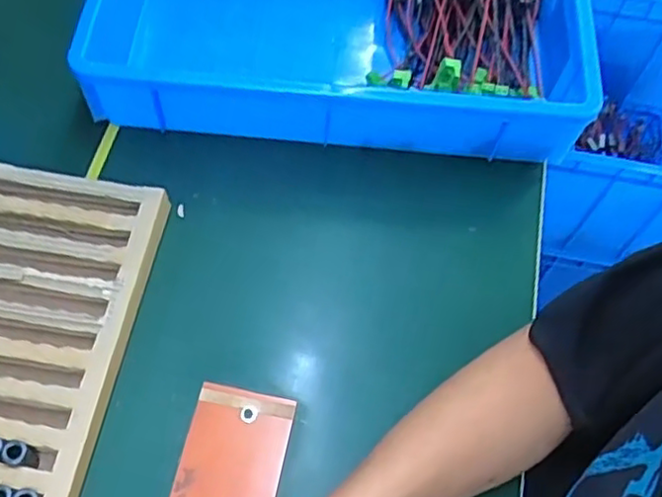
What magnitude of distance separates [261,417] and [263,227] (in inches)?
7.09

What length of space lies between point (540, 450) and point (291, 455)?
0.169 metres

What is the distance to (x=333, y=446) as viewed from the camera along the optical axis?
46.2cm

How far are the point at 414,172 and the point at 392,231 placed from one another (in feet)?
0.220

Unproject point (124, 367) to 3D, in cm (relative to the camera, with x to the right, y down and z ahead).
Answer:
(-15.4, 8.9, 46.4)

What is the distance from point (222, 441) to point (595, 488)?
242 millimetres

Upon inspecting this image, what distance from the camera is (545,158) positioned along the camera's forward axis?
0.601 m

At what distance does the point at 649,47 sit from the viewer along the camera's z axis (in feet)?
4.009

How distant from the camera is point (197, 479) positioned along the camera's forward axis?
425mm

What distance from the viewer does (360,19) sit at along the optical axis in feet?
2.451

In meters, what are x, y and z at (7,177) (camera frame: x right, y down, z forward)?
(-0.269, -0.056, 0.537)

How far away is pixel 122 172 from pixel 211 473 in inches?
10.70

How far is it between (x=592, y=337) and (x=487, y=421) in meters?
0.078

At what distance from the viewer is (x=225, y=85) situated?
54.2 centimetres

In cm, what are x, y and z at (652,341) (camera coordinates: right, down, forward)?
(16.7, 5.1, 34.9)

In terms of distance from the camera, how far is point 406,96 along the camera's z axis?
21.30 inches

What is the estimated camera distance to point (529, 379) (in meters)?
0.404

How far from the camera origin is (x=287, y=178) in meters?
0.595
